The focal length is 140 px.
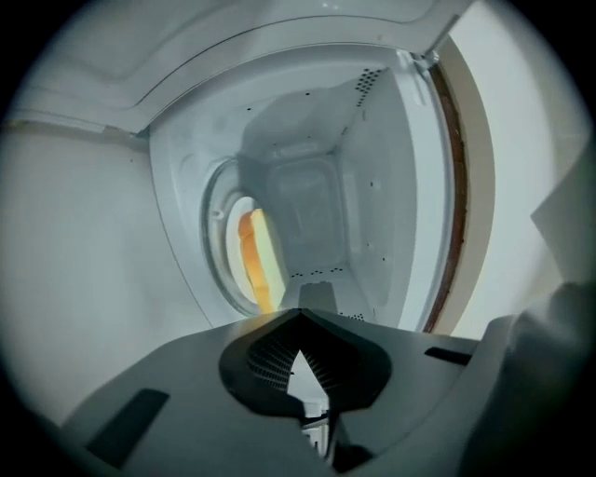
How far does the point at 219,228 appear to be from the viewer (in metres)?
0.138

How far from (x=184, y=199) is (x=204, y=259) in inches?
2.19

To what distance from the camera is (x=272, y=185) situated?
12.62 inches

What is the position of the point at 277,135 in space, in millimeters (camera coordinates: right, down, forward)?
(-34, -176, 204)

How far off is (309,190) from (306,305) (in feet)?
0.834

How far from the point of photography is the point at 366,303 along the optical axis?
0.224 m

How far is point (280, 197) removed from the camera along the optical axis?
333 mm

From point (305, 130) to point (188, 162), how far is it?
0.619 ft

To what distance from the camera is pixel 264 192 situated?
287mm

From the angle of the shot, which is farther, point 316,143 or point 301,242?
point 301,242

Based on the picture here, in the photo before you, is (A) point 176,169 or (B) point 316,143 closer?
(A) point 176,169

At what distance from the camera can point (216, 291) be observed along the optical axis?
123mm

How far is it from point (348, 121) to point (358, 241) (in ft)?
0.728

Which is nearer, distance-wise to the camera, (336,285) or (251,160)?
(251,160)

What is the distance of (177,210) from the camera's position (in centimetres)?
9.6

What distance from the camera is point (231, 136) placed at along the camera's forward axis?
0.494ft

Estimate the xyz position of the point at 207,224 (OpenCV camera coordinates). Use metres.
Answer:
(-0.086, -0.014, 0.120)

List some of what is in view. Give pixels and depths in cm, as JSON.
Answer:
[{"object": "plate", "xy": [232, 234], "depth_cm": 16.2}, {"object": "food", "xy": [253, 262], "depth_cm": 16.4}]
